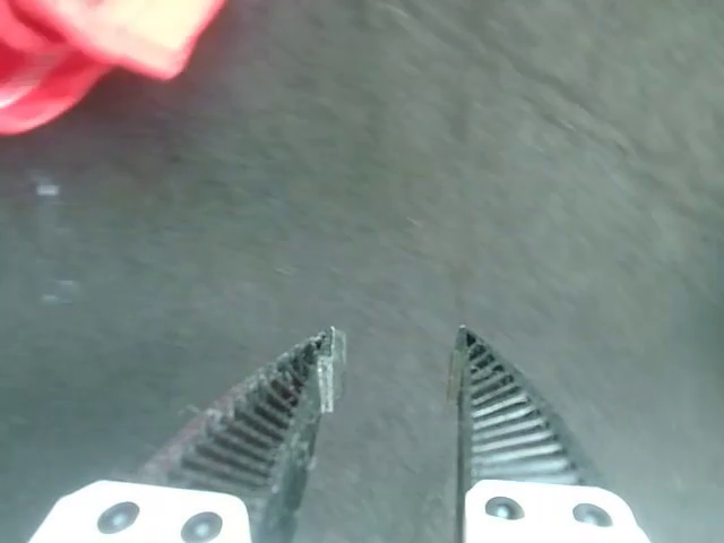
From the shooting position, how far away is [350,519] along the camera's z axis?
17.4cm

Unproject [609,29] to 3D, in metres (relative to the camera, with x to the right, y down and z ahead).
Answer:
(0.072, -0.074, 0.157)

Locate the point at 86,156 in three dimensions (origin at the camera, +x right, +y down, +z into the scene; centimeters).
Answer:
(-8.6, -3.4, 15.3)

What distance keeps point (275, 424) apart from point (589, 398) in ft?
0.390

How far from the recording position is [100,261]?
157mm

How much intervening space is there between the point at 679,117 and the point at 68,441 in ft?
0.723

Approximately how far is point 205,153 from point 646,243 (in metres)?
0.143

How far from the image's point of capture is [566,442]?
0.092m

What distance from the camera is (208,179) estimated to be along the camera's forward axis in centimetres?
15.6

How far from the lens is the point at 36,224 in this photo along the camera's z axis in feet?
0.508

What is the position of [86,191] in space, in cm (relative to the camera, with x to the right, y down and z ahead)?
(-8.6, -2.4, 15.4)

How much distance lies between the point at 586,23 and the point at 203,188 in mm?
127

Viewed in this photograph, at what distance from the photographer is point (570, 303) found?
0.168m

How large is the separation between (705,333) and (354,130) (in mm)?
134

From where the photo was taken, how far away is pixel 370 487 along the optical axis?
6.80 inches

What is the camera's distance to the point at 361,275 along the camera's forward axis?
16.3 cm

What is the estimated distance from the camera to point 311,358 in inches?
4.76
